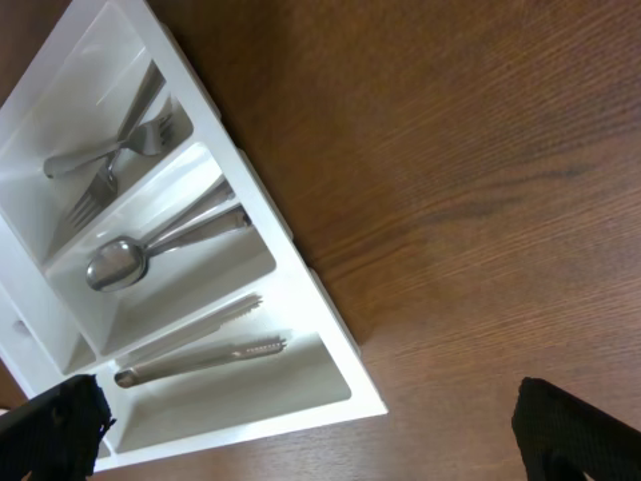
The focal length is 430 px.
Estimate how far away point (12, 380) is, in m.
0.61
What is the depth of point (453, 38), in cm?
23.9
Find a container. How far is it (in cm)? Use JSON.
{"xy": [309, 289], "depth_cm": 27.5}
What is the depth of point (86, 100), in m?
0.35
